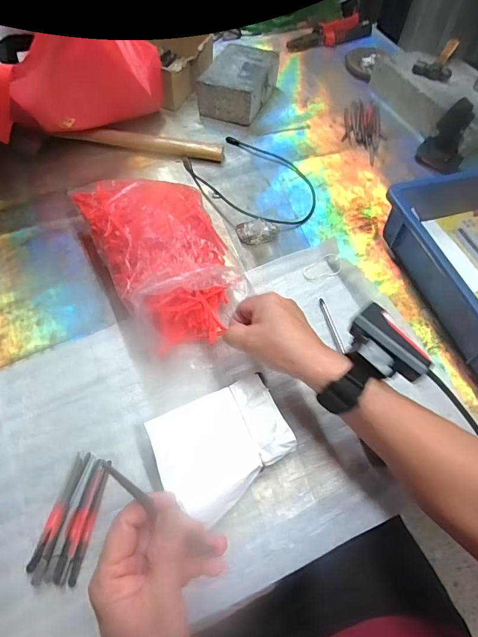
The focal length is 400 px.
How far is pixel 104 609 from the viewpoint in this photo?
23.6 centimetres

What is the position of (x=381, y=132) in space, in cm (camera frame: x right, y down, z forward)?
(25.6, -33.3, 70.9)

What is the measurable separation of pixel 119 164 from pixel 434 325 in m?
0.522

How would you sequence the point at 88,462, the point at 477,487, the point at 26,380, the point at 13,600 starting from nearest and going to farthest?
the point at 477,487 < the point at 13,600 < the point at 88,462 < the point at 26,380

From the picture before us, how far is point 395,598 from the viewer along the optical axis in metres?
0.419

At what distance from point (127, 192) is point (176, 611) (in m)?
0.417

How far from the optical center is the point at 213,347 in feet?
1.507

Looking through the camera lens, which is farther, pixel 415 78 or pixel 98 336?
pixel 415 78

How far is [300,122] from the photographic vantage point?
718mm

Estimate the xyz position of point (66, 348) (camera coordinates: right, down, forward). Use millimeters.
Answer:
(-199, 35, 458)

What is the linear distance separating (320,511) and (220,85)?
645mm

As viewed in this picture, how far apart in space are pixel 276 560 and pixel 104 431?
0.206 metres

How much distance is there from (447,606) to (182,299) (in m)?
0.434

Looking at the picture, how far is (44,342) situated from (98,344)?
6.3cm

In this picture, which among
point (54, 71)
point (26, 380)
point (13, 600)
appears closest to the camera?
point (13, 600)

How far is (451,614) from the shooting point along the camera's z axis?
41.4 centimetres

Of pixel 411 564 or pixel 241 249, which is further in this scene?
pixel 241 249

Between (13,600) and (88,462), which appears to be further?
(88,462)

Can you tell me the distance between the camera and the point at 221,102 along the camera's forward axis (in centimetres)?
67.4

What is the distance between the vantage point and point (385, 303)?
0.506m

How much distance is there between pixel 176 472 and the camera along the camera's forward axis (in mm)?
351

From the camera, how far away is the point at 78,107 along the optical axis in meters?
0.565

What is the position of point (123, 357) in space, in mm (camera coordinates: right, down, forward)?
(-132, 44, 451)
